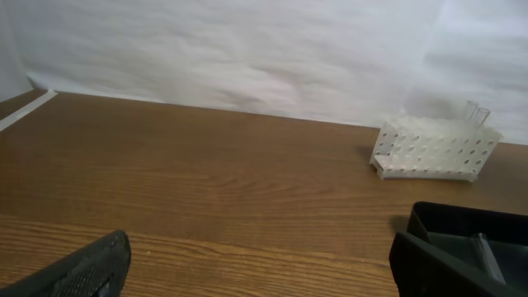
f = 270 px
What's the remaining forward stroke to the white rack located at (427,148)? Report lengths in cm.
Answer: About 34.0 cm
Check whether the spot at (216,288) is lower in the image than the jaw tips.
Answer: Yes
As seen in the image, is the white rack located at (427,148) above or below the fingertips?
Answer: Above
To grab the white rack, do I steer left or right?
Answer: Right
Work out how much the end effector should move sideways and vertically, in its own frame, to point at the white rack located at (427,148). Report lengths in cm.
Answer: 25.8 cm right, then 12.0 cm down
